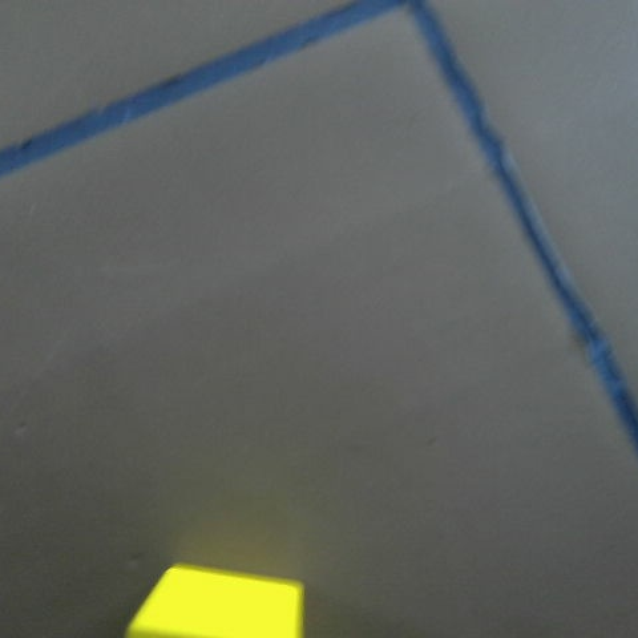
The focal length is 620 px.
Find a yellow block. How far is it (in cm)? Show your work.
Location: (196, 601)
Edge pixels: (145, 601), (302, 601)
Span in pixels = 302 - 145 = 157 px
True span: about 5.3 cm
Depth = focal length * true span / span in pixels = 620 * 5.3 / 157 = 20.9 cm
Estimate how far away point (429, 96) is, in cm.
24.5
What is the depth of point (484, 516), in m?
0.235
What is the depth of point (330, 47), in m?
0.244
